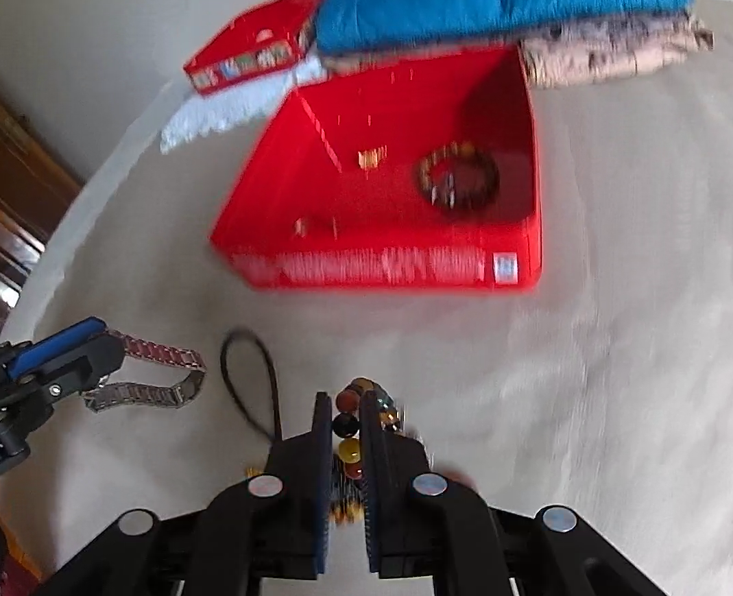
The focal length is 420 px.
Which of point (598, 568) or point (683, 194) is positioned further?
point (683, 194)

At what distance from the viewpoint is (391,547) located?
0.067 m

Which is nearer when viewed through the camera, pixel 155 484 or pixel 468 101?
pixel 155 484

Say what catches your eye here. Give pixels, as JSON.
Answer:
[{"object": "metal band", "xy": [152, 372]}]

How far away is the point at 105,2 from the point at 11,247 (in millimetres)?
3237

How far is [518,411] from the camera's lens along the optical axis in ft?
0.785

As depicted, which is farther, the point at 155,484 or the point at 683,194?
the point at 155,484

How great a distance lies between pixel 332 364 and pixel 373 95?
294mm

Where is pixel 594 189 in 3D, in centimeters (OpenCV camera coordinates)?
(18.6, -8.7, 29.7)

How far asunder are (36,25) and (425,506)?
1.449m

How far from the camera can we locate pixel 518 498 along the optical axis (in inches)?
8.35

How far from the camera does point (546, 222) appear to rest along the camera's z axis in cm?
30.0

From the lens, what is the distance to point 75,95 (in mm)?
1003

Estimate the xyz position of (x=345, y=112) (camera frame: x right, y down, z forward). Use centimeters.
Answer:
(-2.2, -21.1, 44.7)

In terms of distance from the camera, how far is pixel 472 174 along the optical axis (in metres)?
0.345

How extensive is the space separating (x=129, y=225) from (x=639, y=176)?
2.077 feet

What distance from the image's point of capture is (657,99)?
1.047 feet

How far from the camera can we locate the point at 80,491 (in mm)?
325
